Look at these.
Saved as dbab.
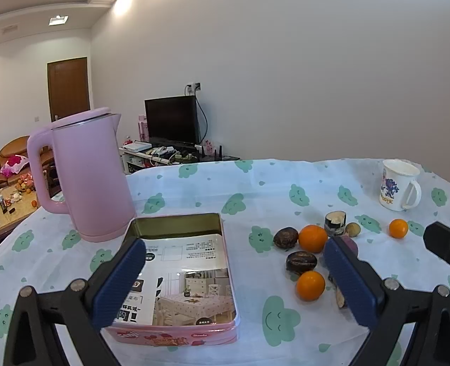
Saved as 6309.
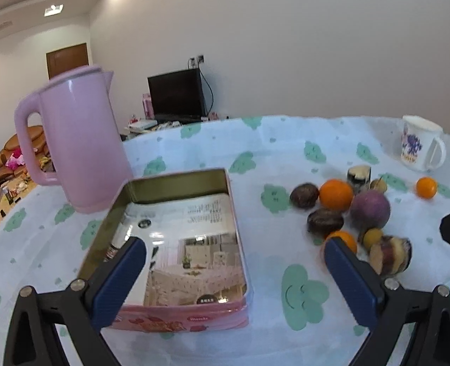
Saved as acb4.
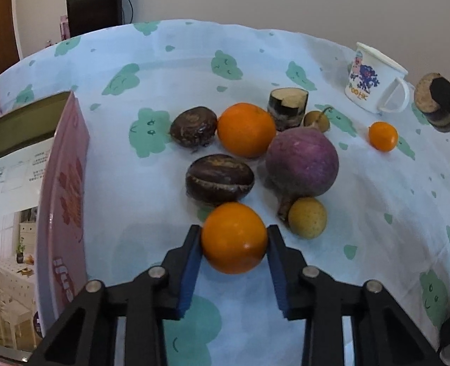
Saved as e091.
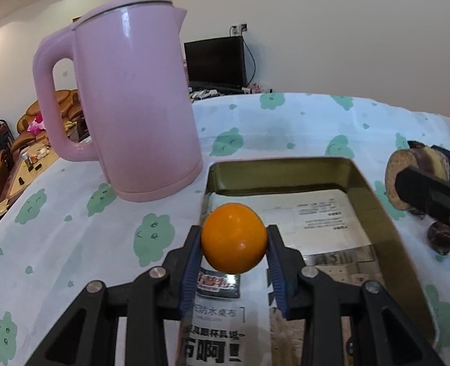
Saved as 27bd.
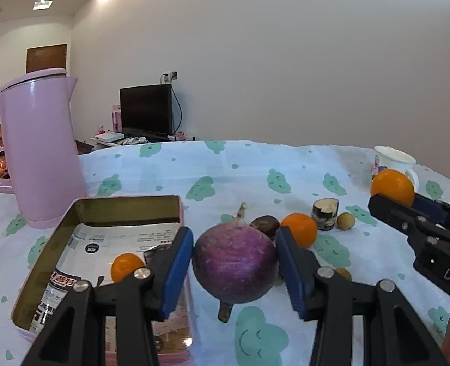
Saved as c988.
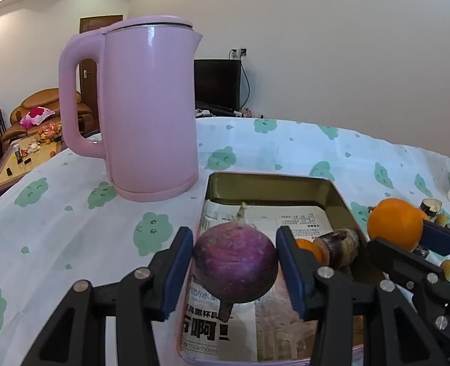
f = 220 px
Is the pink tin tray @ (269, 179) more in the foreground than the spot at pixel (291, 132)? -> Yes
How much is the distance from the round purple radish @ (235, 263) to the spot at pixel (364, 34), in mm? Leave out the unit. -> 1507
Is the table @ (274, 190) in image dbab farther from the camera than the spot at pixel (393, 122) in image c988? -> No
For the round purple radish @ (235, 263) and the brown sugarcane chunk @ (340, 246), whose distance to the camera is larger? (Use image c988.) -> brown sugarcane chunk
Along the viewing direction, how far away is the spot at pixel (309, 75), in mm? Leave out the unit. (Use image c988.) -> 1290
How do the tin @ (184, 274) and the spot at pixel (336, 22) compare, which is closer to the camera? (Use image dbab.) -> tin @ (184, 274)
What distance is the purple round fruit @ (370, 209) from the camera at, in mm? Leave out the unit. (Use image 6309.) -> 193
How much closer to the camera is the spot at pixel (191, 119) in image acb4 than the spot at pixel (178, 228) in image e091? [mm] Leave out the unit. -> 47
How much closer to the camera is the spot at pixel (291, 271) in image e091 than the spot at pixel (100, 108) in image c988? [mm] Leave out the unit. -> 146
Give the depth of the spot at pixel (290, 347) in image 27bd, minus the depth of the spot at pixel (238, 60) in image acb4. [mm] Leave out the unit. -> -158
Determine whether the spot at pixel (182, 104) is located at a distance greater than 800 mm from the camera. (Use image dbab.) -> Yes
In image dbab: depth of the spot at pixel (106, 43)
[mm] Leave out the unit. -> 2601
